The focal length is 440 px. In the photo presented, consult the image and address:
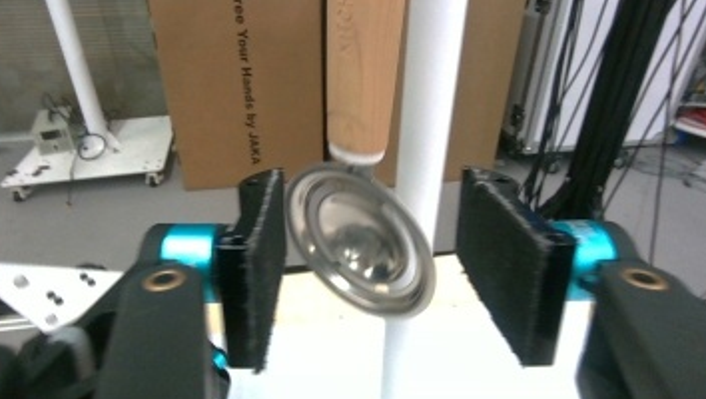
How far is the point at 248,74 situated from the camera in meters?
1.696

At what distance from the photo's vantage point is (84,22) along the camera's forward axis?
205.8 centimetres

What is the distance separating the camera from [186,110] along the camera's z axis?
1.715m

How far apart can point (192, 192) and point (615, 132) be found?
1.593 m

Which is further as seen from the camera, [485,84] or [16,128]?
[16,128]

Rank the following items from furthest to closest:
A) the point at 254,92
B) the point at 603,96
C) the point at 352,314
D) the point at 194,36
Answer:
the point at 254,92 → the point at 194,36 → the point at 603,96 → the point at 352,314

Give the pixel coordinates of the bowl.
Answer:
[363, 252]

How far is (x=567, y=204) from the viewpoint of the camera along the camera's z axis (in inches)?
51.58

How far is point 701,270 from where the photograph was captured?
5.155 feet

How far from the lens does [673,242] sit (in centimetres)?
169.7

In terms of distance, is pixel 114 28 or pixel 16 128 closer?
pixel 114 28

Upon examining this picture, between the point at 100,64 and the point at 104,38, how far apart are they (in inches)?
5.51

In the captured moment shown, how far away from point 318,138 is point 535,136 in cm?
97.9

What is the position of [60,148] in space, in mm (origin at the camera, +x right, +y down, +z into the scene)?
(-1415, -246, 2004)

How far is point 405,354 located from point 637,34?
3.869 ft

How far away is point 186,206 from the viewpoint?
179.2cm

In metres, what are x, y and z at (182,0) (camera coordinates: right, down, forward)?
(-0.616, -0.717, 1.507)

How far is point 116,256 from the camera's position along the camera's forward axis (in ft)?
4.949
